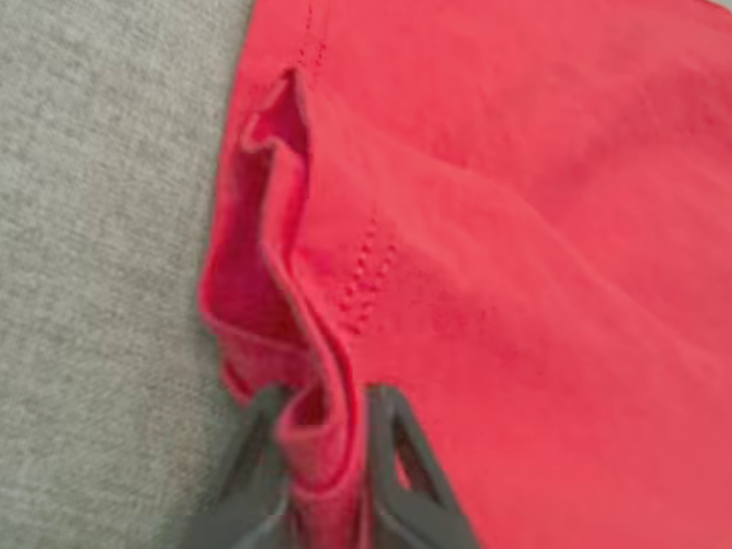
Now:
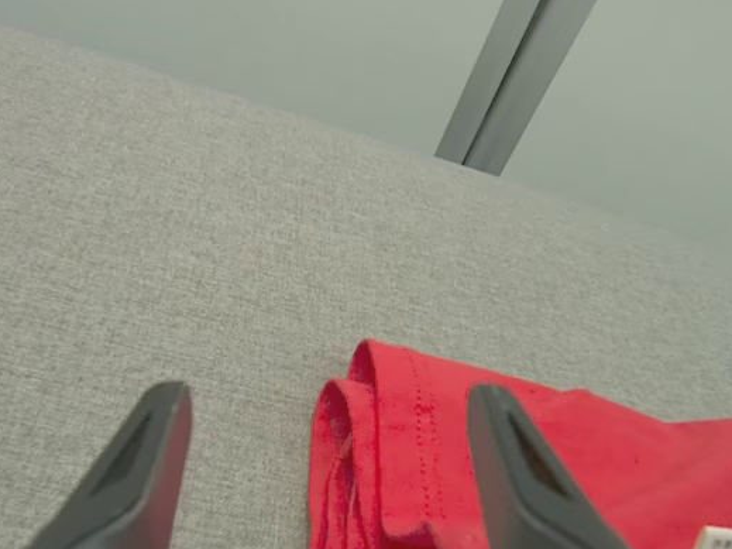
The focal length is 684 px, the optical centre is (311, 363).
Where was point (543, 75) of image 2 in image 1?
out of view
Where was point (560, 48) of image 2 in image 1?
out of view
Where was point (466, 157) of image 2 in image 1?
out of view
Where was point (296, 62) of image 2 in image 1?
out of view
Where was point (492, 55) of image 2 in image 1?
out of view
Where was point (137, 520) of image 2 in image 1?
on the gripper
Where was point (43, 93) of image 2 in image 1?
out of view
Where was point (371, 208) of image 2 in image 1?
out of view
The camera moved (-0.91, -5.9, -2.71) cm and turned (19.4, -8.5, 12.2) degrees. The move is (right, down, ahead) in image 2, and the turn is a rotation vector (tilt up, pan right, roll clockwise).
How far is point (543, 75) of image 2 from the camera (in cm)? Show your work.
In image 1: out of view, so can't triangulate
Estimated depth ≈ 64.5 cm
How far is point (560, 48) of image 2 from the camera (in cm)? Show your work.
In image 1: out of view, so can't triangulate
Estimated depth ≈ 62.9 cm
